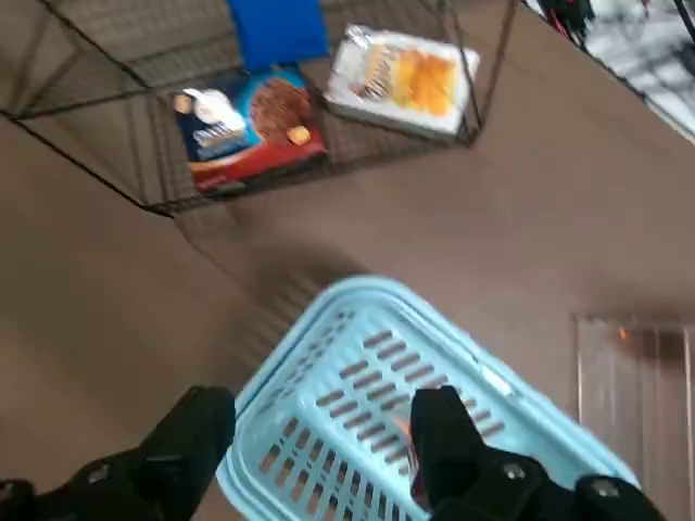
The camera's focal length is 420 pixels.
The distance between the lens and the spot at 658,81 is 510 mm.
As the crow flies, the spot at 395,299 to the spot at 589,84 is 398 mm.
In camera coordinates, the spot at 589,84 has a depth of 516 mm.
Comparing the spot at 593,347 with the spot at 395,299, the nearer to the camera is the spot at 395,299.
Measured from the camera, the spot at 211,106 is 491 mm away.
